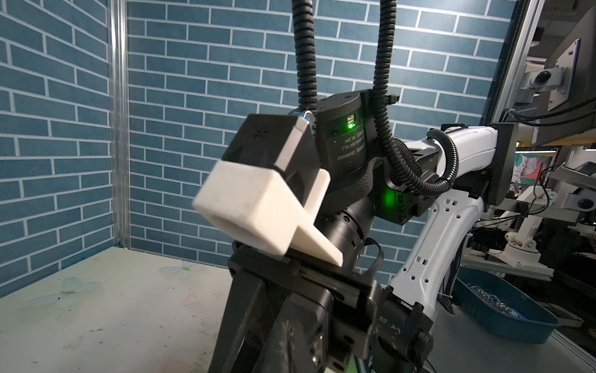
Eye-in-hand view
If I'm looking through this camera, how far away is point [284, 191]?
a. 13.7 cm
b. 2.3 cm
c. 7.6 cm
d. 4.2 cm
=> c
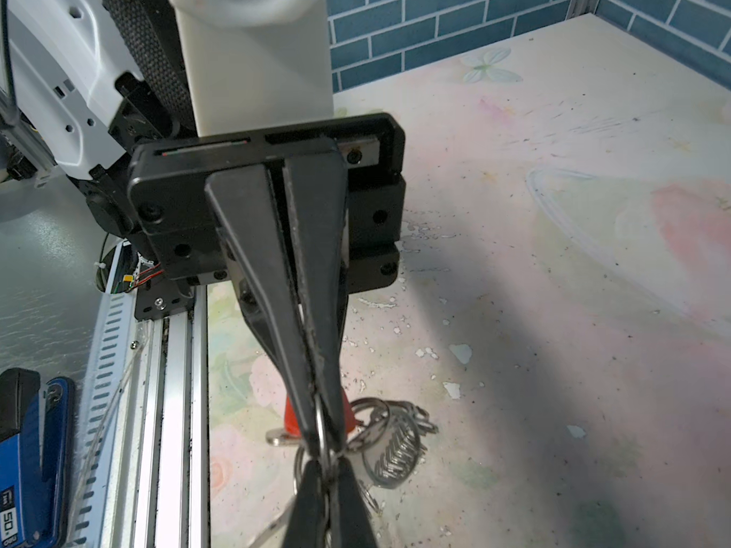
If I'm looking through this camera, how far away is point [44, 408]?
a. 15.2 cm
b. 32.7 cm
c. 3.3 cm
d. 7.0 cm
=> b
